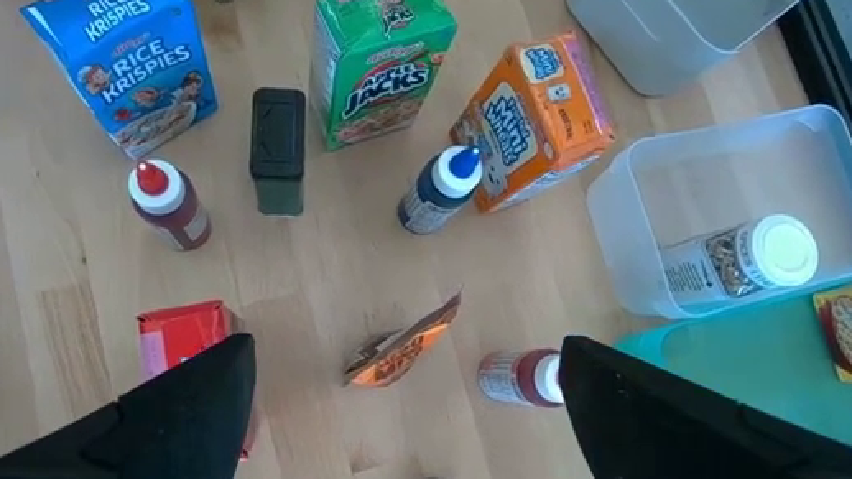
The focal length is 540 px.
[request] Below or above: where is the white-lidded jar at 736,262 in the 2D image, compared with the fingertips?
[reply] above
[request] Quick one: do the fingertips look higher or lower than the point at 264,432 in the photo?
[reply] higher
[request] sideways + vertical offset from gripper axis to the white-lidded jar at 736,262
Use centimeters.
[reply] 22.1 cm to the right, then 5.7 cm down
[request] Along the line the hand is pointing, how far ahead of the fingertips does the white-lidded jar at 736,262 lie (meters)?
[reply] 0.216 m
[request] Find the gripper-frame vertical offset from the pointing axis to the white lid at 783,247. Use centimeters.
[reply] 4.4 cm down
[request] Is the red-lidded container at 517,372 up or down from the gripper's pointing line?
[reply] down
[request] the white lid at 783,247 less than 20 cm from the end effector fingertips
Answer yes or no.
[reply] no
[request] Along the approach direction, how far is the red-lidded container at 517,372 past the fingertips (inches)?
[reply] 7.4 in
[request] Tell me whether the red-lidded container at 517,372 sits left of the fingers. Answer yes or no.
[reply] no
